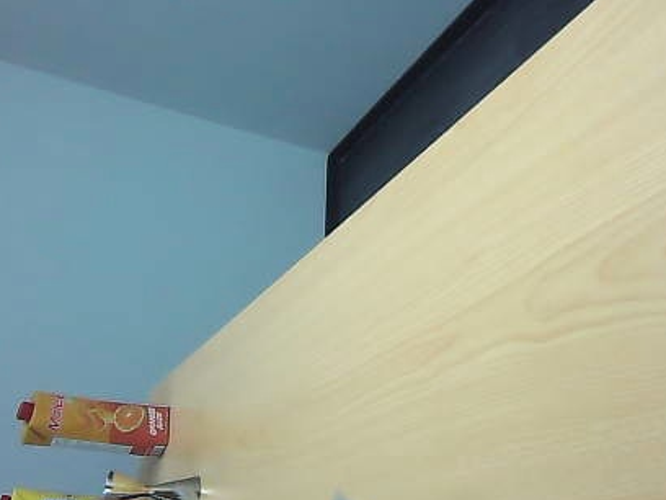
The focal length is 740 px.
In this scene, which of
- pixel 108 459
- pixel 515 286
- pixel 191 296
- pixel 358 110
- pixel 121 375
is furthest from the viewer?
pixel 358 110

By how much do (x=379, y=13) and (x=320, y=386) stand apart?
63.24 inches

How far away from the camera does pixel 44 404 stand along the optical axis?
128.1 cm

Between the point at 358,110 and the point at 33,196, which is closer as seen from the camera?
the point at 33,196

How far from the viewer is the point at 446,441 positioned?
559 mm

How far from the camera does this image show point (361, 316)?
734 mm

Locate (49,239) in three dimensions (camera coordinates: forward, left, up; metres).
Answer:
(2.230, 0.848, 0.032)

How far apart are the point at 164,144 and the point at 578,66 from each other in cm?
216.2

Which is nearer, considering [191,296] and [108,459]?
[108,459]

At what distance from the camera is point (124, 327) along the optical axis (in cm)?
223.9

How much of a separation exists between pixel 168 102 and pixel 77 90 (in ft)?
0.969

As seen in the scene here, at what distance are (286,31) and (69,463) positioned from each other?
137.4 cm

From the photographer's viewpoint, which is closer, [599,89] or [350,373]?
[599,89]

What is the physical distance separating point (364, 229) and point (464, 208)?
0.180m

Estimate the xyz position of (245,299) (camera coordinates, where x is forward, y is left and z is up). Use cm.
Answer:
(246.1, 28.9, -16.5)

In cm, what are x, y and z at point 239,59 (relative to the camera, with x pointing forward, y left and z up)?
(234.3, 29.8, 60.4)

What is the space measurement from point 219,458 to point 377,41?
156.0 cm

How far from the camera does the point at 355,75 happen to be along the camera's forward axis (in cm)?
242.7

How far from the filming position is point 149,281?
2.326 m

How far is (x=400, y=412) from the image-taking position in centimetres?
62.7

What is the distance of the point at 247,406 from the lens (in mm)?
986

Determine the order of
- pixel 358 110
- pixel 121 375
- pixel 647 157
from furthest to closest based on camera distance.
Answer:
pixel 358 110 → pixel 121 375 → pixel 647 157

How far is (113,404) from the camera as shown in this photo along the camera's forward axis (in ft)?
4.352
